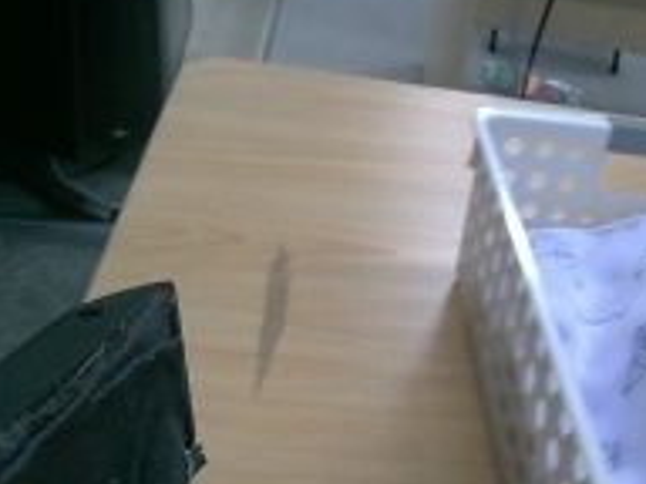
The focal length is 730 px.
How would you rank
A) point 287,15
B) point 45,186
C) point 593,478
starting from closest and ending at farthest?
point 593,478
point 45,186
point 287,15

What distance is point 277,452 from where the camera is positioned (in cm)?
25.9

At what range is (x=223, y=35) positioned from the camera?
85.17 inches

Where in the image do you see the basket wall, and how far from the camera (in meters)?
[543, 401], 0.206 meters

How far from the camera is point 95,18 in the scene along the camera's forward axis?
128.8 cm

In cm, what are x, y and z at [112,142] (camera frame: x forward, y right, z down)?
(146.2, -37.5, -17.9)

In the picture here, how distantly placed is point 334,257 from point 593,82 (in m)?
2.071

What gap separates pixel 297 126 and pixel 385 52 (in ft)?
6.044

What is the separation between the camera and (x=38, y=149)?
139.7 cm

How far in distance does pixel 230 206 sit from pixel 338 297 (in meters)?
0.081

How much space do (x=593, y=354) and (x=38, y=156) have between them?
1.296m

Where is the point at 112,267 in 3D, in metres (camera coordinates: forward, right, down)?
(0.332, -0.086, 0.012)

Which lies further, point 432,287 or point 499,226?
point 432,287

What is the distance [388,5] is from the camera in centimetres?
252.5

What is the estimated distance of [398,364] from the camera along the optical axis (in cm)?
29.6

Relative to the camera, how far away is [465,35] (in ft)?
5.119

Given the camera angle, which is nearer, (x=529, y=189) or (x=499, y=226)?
(x=499, y=226)

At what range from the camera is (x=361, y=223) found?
14.68 inches
